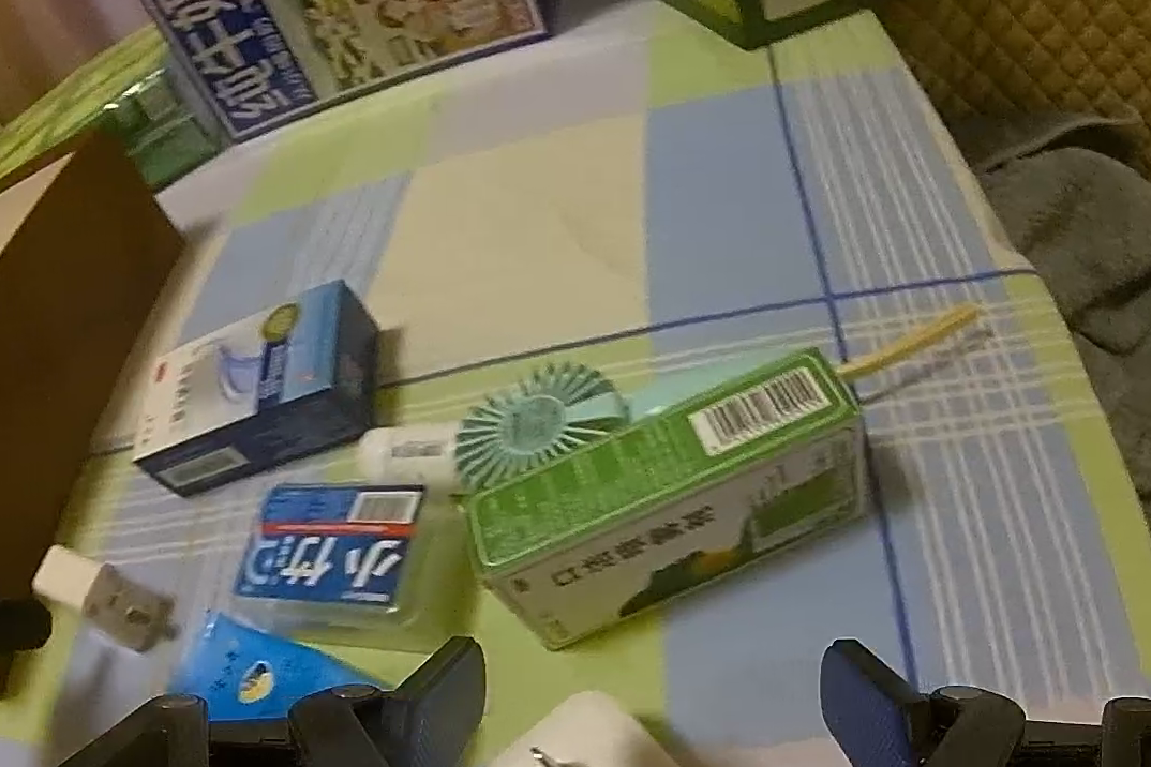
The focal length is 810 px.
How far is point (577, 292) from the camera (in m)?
0.360
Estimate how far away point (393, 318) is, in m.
0.382
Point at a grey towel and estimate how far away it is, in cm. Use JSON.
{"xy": [1133, 270], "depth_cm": 54.6}
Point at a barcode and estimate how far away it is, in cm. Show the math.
Location: (793, 395)
Edge pixels: (698, 436), (819, 384)
Span in the image = √((819 − 698)² + (436 − 384)²) = 132 px
True span ≈ 3.9 cm
Depth = focal length × true span / span in the image = 810 × 3.9 / 132 = 23.9 cm
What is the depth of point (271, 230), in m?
0.464
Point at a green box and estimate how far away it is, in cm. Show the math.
Location: (746, 468)
Edge pixels: (487, 585), (860, 418)
Span in the image = √((860 − 487)² + (585 − 418)²) = 409 px
True span ≈ 11.6 cm
Depth = focal length × true span / span in the image = 810 × 11.6 / 409 = 23.0 cm
